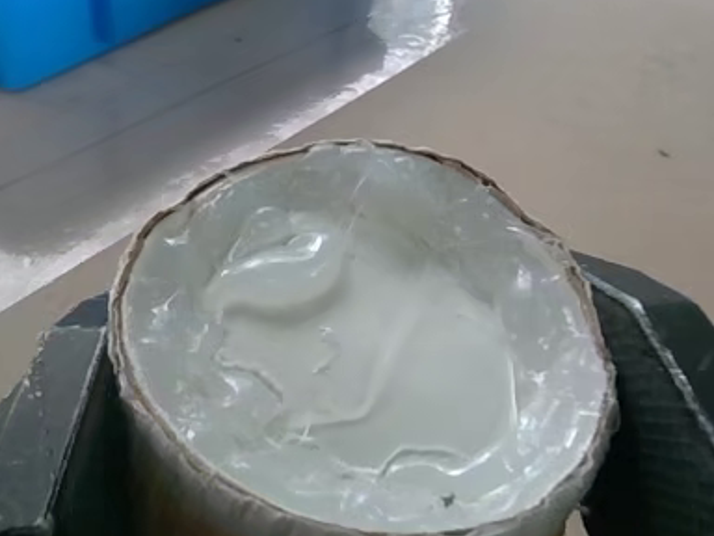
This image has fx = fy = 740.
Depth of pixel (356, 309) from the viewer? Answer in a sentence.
That's 3.2 in.
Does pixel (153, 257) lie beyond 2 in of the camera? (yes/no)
Yes.
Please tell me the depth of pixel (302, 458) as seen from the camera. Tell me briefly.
2.6 in from the camera.
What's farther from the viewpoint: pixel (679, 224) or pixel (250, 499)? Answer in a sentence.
Pixel (679, 224) is the farther one.
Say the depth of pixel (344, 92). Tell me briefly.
Looks like 10.2 in.
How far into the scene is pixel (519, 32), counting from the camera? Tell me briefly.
12.1 in or so.
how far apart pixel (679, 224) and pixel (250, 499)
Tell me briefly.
Just about 7.8 in.
